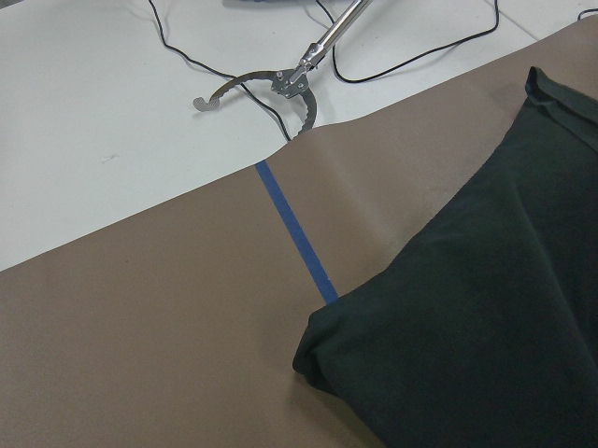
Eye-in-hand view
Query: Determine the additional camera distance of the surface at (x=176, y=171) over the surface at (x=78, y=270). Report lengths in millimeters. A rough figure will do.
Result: 177
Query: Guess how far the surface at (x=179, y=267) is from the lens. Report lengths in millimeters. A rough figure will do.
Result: 330
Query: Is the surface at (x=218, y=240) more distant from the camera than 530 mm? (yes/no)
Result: No
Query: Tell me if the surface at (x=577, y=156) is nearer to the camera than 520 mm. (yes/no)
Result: Yes
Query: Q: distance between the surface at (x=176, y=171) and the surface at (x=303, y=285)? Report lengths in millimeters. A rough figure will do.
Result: 280
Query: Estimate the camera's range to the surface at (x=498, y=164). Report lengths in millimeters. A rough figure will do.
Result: 327
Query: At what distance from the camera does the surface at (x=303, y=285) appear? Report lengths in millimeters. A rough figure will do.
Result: 308
